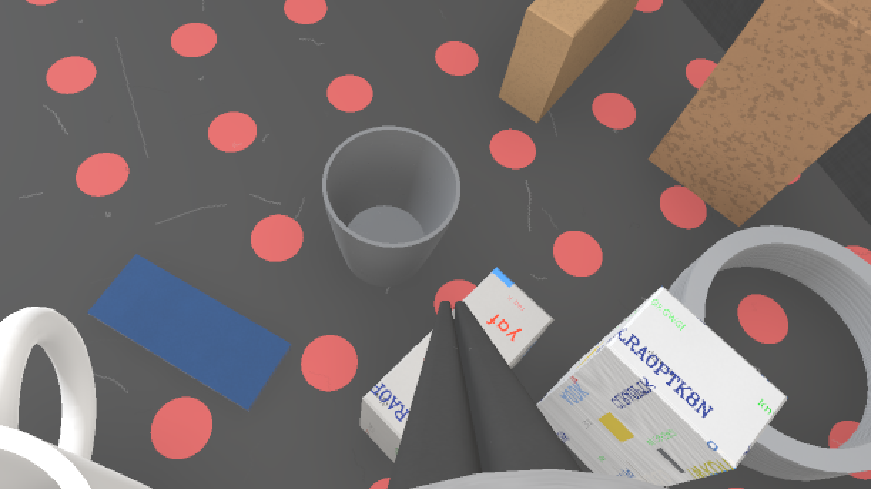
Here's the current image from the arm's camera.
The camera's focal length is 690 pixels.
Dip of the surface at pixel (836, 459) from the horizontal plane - 0°
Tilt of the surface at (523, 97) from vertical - 0°
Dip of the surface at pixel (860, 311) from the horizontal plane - 90°
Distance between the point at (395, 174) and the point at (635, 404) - 12.1 centimeters
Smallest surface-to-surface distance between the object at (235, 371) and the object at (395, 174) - 3.6 centimeters
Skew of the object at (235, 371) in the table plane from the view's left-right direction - 28°
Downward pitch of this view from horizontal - 65°
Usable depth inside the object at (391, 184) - 4.7 centimeters
